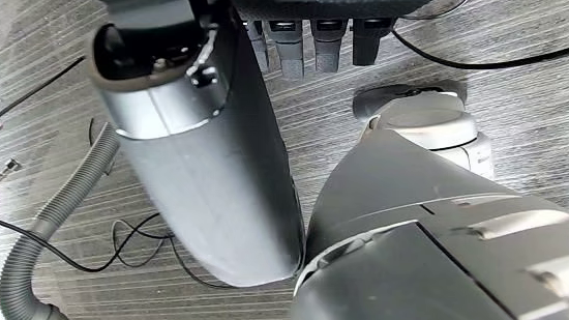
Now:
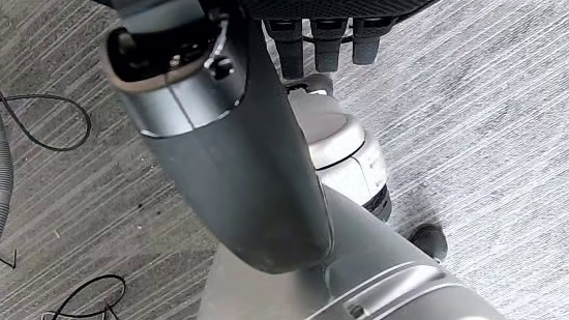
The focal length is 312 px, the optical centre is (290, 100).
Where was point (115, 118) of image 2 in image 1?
hidden
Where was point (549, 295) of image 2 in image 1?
out of view
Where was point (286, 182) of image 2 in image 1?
on the gripper
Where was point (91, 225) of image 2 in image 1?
hidden
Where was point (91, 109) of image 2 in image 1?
hidden
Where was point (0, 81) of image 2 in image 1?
hidden
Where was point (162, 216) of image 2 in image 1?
hidden
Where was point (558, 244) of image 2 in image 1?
out of view
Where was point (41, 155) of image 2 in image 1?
hidden
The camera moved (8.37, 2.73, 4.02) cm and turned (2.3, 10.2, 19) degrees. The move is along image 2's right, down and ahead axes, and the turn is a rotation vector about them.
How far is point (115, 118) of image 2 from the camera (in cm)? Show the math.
Match in image 1: hidden, so can't triangulate
Depth ~ 58.8 cm
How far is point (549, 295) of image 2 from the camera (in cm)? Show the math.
Match in image 1: out of view, so can't triangulate
Depth ~ 56.3 cm
